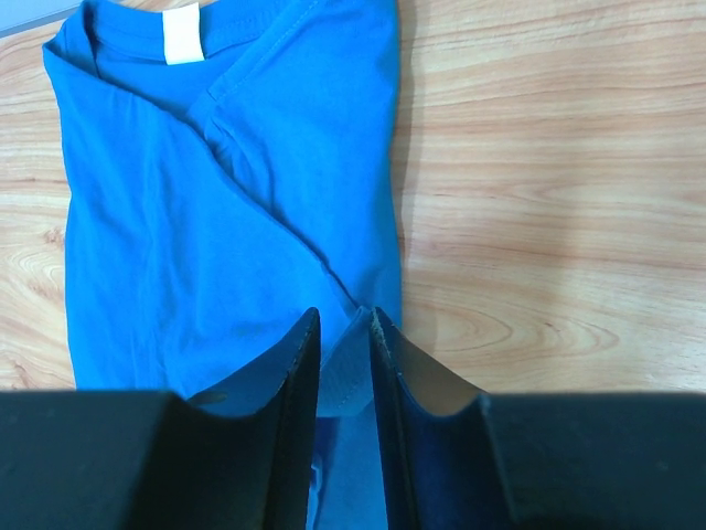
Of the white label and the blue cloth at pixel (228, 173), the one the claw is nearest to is the blue cloth.
